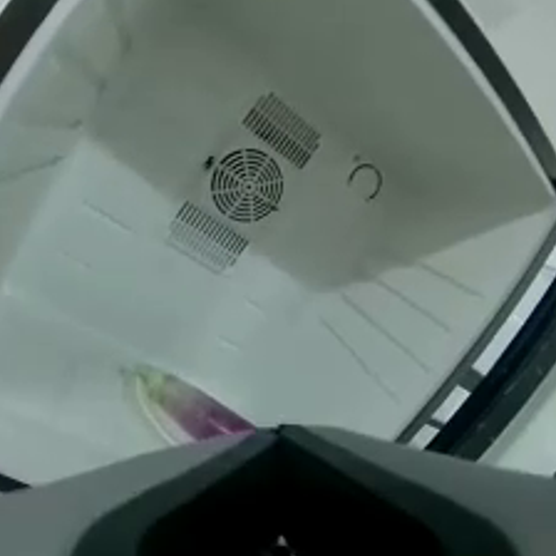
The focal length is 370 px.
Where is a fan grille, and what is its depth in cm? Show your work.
Location: (246, 177)
Edges: (209, 186), (281, 186)
Span in the image = 281 - 209 = 72 px
Real span: about 8.1 cm
Depth = focal length * real span / span in the image = 370 * 8.1 / 72 = 41.6 cm
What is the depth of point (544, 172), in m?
0.269
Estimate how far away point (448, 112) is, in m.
0.286
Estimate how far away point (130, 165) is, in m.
0.370
